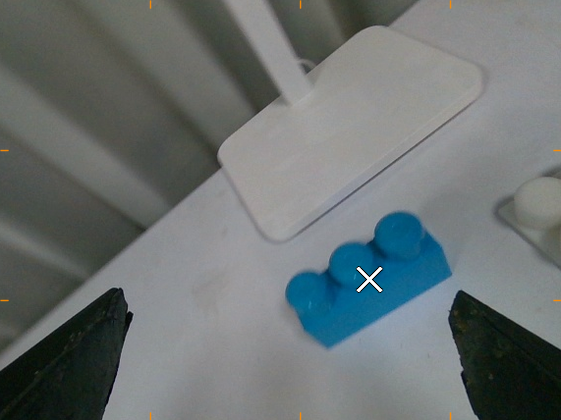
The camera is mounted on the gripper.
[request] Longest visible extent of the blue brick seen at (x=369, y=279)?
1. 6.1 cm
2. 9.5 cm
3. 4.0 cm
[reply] 2.
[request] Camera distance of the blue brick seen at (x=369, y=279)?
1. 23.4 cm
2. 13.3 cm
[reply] 1.
